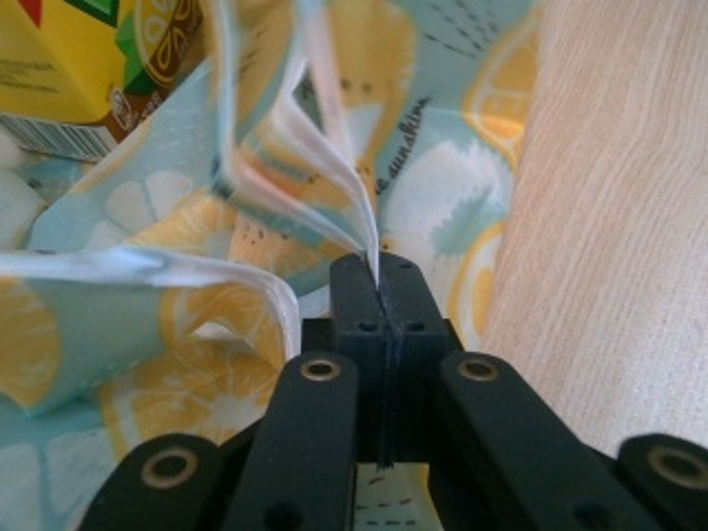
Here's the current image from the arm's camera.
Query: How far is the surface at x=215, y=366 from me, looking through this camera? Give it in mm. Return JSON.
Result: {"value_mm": 99}
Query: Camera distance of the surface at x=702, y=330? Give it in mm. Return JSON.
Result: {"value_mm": 132}
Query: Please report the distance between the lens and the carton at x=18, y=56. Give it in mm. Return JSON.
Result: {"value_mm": 95}
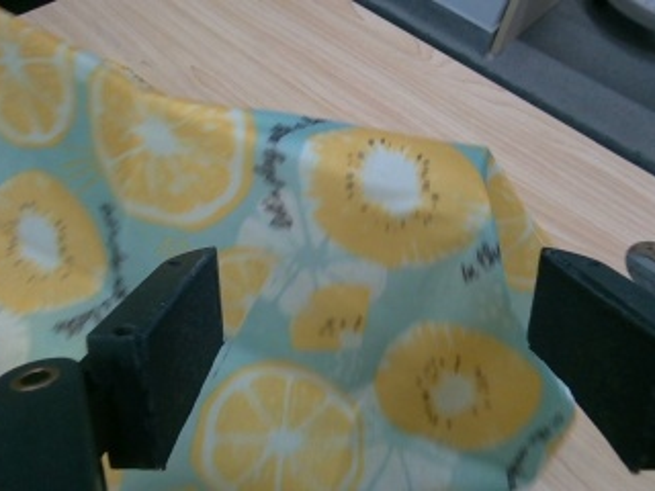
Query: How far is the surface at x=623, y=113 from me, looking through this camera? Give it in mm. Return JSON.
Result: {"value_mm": 1219}
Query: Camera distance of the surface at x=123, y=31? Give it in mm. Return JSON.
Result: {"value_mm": 404}
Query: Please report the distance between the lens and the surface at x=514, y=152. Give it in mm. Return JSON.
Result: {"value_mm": 353}
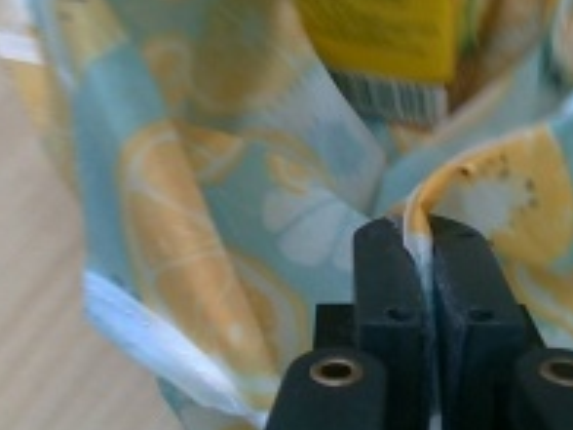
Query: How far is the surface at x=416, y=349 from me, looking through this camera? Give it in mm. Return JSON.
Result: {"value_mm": 79}
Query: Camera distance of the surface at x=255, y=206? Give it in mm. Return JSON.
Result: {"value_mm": 154}
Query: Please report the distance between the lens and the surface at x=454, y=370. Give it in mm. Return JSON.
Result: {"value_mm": 79}
